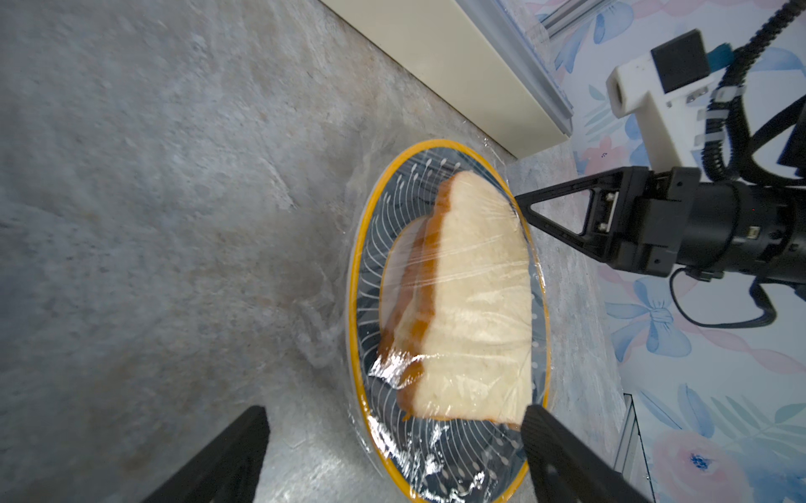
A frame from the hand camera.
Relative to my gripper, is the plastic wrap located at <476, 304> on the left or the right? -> right
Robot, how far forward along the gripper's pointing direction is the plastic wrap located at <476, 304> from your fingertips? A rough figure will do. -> approx. 0.07 metres
